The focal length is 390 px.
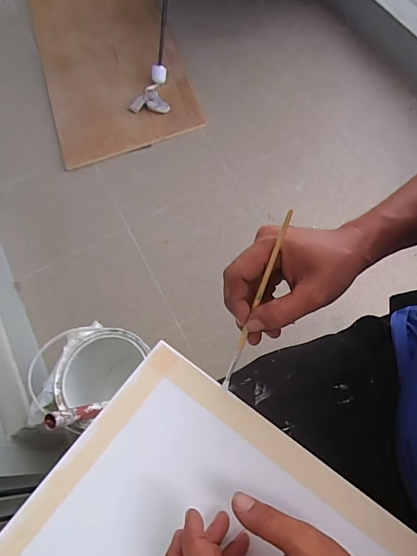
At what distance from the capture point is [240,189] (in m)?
1.02

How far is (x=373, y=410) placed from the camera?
0.36m

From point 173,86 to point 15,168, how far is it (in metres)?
0.51

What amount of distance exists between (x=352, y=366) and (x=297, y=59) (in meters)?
1.06

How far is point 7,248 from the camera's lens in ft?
3.49

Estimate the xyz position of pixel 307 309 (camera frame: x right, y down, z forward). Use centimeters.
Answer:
(8.1, 2.6, 30.8)

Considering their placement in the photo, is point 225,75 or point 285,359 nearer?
point 285,359

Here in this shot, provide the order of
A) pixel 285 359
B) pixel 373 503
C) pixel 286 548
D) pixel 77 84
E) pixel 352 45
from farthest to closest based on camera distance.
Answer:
pixel 77 84 → pixel 352 45 → pixel 285 359 → pixel 373 503 → pixel 286 548

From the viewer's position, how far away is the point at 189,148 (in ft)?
3.59

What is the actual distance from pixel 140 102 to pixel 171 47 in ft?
0.71

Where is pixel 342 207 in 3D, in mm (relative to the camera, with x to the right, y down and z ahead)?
(330, -173, 933)

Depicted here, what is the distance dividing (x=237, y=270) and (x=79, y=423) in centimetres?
44.2

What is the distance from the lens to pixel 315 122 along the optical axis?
106.8cm

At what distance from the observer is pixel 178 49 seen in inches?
48.32

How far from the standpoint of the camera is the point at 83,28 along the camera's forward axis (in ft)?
4.50

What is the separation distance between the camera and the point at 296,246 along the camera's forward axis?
30.8 cm

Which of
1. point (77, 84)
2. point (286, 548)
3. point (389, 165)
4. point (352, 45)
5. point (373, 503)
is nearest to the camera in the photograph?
point (286, 548)

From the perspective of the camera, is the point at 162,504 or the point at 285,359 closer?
the point at 162,504

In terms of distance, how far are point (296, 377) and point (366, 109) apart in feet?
3.10

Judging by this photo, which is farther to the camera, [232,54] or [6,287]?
[232,54]

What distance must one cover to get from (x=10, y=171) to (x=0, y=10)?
0.71 m

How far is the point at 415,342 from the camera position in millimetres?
407

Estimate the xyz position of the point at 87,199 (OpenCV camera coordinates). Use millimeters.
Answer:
(-313, -207, 1102)
